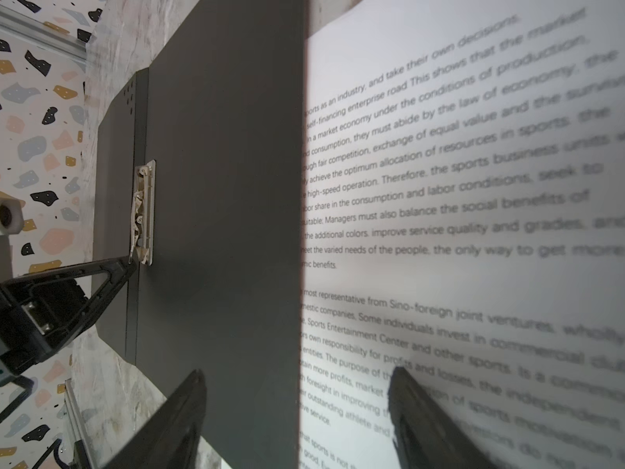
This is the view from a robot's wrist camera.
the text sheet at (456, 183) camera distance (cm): 9
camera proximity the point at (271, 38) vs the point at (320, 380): point at (320, 380)
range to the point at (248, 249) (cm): 16
